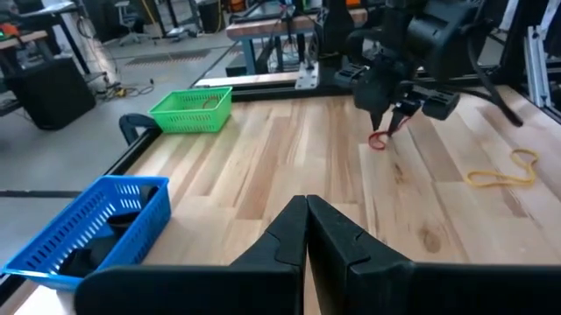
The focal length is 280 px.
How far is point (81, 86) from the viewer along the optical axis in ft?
10.511

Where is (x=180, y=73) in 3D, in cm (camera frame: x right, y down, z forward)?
(-140.9, -120.0, 389.8)

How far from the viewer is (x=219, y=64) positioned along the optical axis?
396.2 cm

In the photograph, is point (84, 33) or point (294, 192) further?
point (84, 33)

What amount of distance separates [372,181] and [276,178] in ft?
0.460

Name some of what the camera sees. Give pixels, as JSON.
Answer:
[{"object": "yellow band", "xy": [528, 180]}]

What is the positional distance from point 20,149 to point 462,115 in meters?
3.569

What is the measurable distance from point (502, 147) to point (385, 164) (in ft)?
0.584

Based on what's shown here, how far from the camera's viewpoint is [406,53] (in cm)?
36.0

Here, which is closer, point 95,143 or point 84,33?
point 95,143

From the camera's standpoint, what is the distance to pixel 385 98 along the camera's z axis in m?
0.369

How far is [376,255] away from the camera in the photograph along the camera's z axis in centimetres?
6.1

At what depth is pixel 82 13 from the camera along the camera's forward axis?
140.46 inches

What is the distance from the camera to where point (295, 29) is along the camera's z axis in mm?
1543

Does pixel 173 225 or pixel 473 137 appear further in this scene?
pixel 473 137

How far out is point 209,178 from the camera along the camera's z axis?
0.457 metres

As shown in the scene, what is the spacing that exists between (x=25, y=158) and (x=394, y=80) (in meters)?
3.266

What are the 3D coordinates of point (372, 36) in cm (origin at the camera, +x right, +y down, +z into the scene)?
(12.4, -17.1, 39.1)
